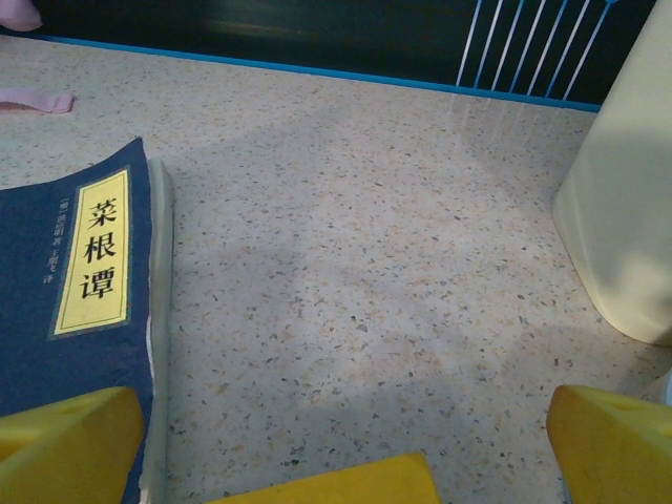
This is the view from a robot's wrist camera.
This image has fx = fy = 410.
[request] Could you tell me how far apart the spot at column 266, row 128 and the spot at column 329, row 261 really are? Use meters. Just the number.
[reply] 0.149
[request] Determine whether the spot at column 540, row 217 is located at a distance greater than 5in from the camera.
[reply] Yes.
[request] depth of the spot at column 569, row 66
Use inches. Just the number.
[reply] 15.7
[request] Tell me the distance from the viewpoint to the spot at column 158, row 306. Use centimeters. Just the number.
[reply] 18.7
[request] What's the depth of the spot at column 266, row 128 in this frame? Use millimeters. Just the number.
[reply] 325
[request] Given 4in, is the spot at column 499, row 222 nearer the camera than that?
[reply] No.
